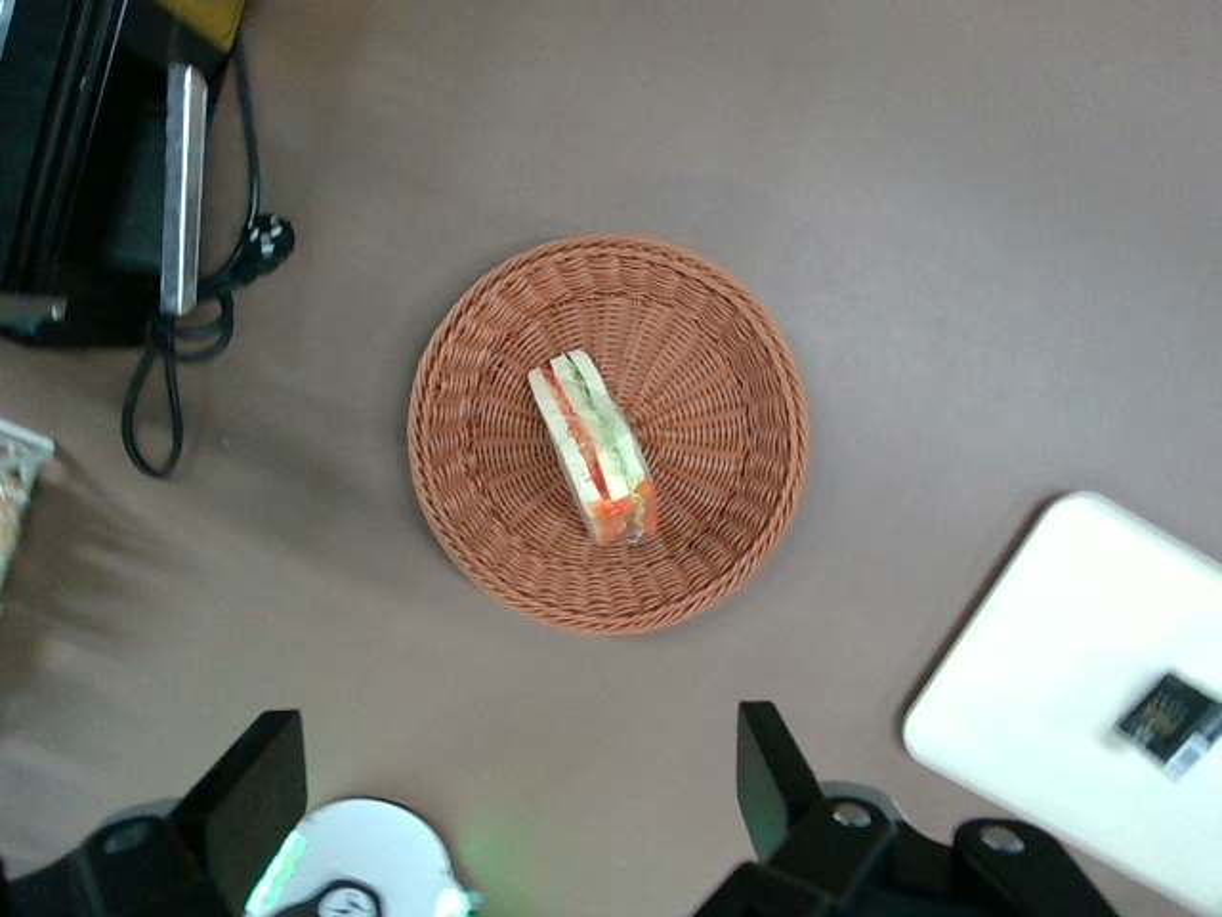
**Which way, right or left, should the cream tray at pixel column 1032, row 707 be pushed, as seen from the camera, to bring it to the middle of the picture?
(A) right
(B) left**
(B)

**Which side, left or right, should the arm veer to deliberately nudge the cream tray at pixel column 1032, row 707?
(A) right
(B) left**
(A)

